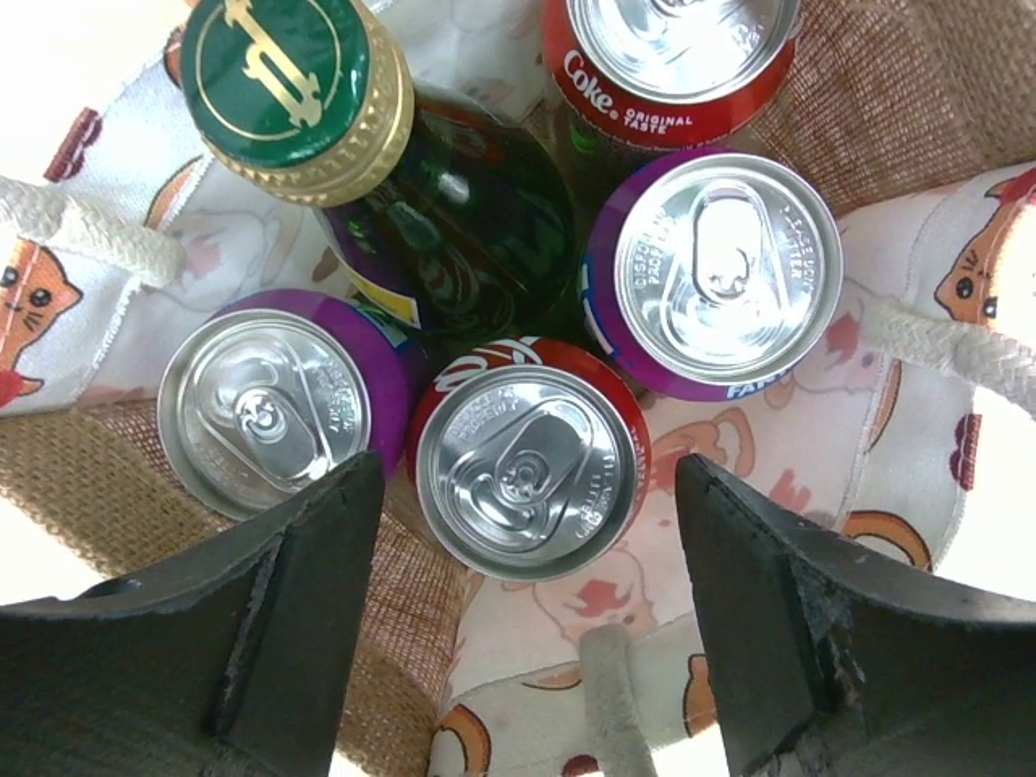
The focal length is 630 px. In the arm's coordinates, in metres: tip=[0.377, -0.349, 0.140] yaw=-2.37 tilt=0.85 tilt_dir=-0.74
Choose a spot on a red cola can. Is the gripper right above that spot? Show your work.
Red cola can: at (526, 449)
Where the gripper would land: (530, 469)
Offset right in the image ≈ -0.001 m
Offset up in the image ≈ 0.005 m
Image right, in the arm's axes = (cos(yaw), sin(yaw)) = (cos(-2.37), sin(-2.37)) = (-0.717, -0.697)
Image up, in the arm's axes = (-sin(yaw), cos(yaw)) = (0.697, -0.717)
Move = offset right × image right + offset up × image up = -0.001 × (-0.717, -0.697) + 0.005 × (0.697, -0.717) = (0.004, -0.003) m
Goal = tip + move = (0.377, -0.349) + (0.004, -0.003) = (0.381, -0.352) m
Length of the move = √(0.004² + (-0.003)²) = 0.005 m
Lined up (within 0.02 m)? 0.005 < 0.02, so yes
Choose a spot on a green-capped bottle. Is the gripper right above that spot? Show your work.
Green-capped bottle: at (444, 209)
Where the gripper would land: (530, 469)
Offset right in the image ≈ -0.018 m
Offset up in the image ≈ 0.059 m
Image right, in the arm's axes = (cos(yaw), sin(yaw)) = (cos(-2.37), sin(-2.37)) = (-0.717, -0.697)
Image up, in the arm's axes = (-sin(yaw), cos(yaw)) = (0.697, -0.717)
Move = offset right × image right + offset up × image up = -0.018 × (-0.717, -0.697) + 0.059 × (0.697, -0.717) = (0.054, -0.030) m
Goal = tip + move = (0.377, -0.349) + (0.054, -0.030) = (0.431, -0.379) m
Length of the move = √(0.054² + (-0.030)²) = 0.062 m
Lined up (within 0.02 m)? 0.062 ≥ 0.02, so no
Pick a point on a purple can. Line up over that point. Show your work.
Purple can: at (709, 279)
Where the gripper would land: (530, 469)
Offset right in the image ≈ 0.043 m
Offset up in the image ≈ 0.045 m
Image right, in the arm's axes = (cos(yaw), sin(yaw)) = (cos(-2.37), sin(-2.37)) = (-0.717, -0.697)
Image up, in the arm's axes = (-sin(yaw), cos(yaw)) = (0.697, -0.717)
Move = offset right × image right + offset up × image up = 0.043 × (-0.717, -0.697) + 0.045 × (0.697, -0.717) = (0.001, -0.062) m
Goal = tip + move = (0.377, -0.349) + (0.001, -0.062) = (0.378, -0.411) m
Length of the move = √(0.001² + (-0.062)²) = 0.062 m
Lined up before moving (within 0.02 m)? 0.062 ≥ 0.02, so no
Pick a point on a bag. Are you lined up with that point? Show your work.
Bag: at (908, 65)
Where the gripper would land: (530, 469)
Offset right in the image ≈ 0.088 m
Offset up in the image ≈ 0.095 m
Image right, in the arm's axes = (cos(yaw), sin(yaw)) = (cos(-2.37), sin(-2.37)) = (-0.717, -0.697)
Image up, in the arm's axes = (-sin(yaw), cos(yaw)) = (0.697, -0.717)
Move = offset right × image right + offset up × image up = 0.088 × (-0.717, -0.697) + 0.095 × (0.697, -0.717) = (0.003, -0.129) m
Goal = tip + move = (0.377, -0.349) + (0.003, -0.129) = (0.380, -0.478) m
Length of the move = √(0.003² + (-0.129)²) = 0.129 m
Lined up (within 0.02 m)? 0.129 ≥ 0.02, so no
